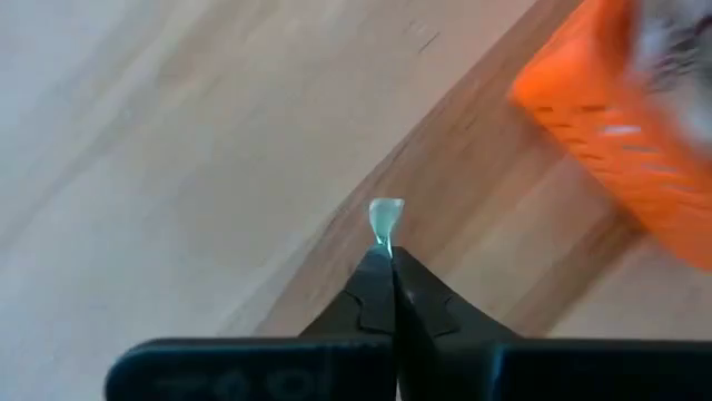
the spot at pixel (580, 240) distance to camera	13.1cm
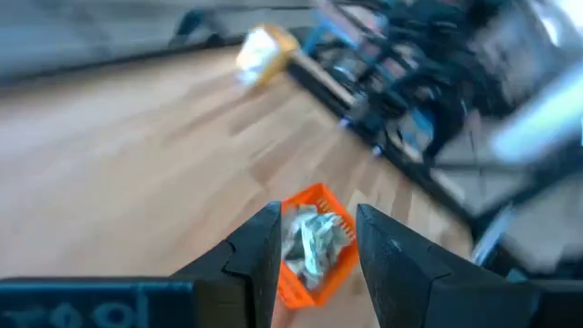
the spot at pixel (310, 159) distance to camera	56.5cm
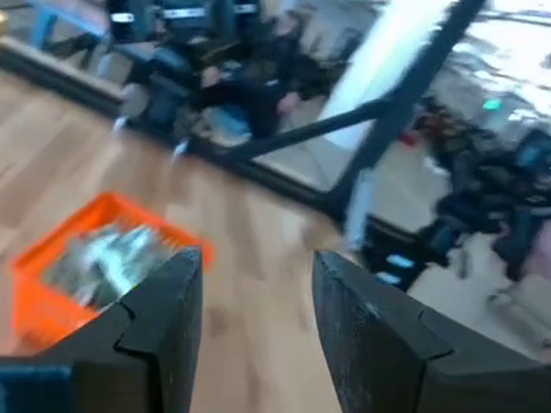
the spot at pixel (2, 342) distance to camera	27.3cm
